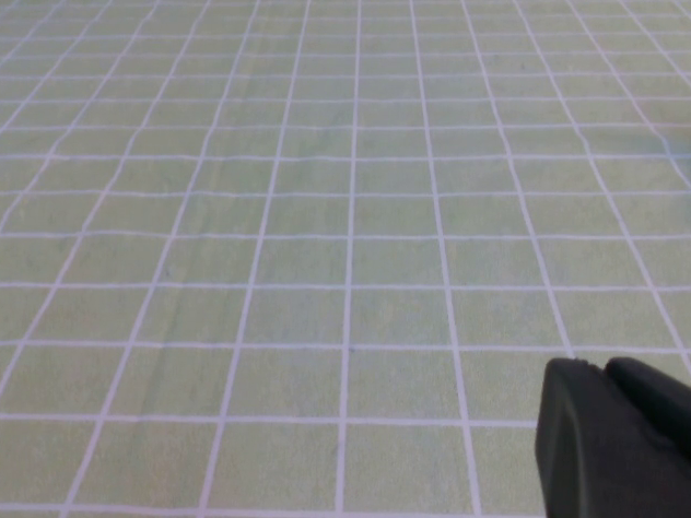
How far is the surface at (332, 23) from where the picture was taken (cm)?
62.2 cm
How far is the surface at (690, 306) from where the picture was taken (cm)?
32.1 cm
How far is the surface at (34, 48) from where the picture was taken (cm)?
59.6 cm
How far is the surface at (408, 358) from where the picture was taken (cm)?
29.9 cm
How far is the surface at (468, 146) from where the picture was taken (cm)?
44.4 cm
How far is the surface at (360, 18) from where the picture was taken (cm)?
63.1 cm
